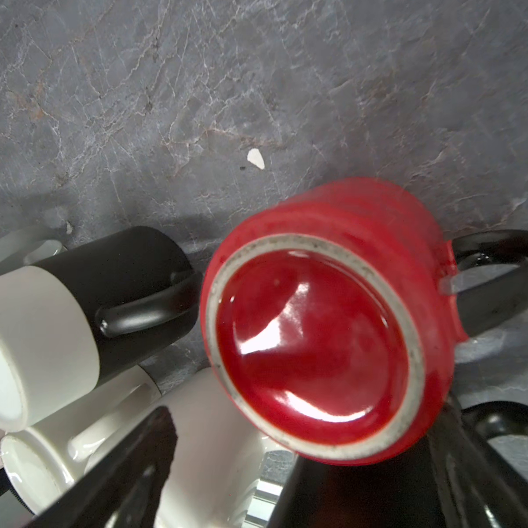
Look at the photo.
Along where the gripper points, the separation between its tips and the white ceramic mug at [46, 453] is 2.3 inches.
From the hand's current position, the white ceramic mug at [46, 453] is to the left.
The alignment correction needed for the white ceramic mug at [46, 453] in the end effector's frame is 6.5 inches left and 4.3 inches down.
